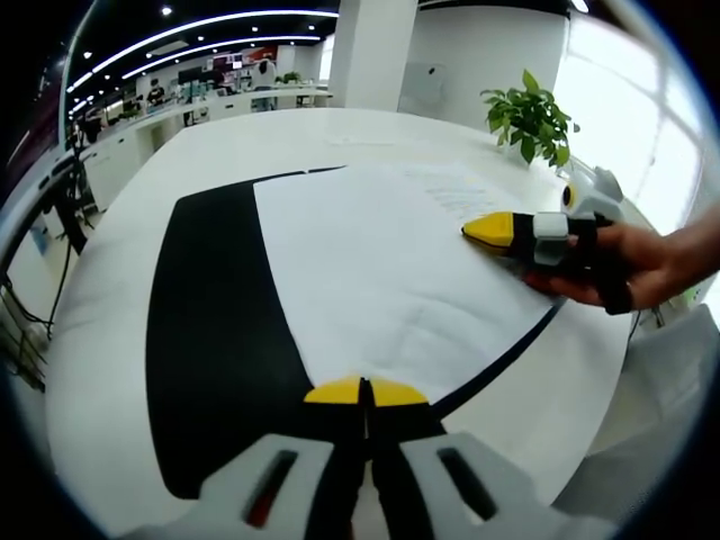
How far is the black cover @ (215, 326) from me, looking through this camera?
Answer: 13.2 centimeters.
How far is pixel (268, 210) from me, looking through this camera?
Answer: 22.7 centimeters.
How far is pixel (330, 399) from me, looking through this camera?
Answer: 8.7 centimeters.
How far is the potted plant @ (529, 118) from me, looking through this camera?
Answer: 53.6 centimeters.
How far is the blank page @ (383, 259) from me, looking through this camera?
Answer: 19.0 centimeters.
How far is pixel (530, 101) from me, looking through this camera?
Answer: 52.1 centimeters.
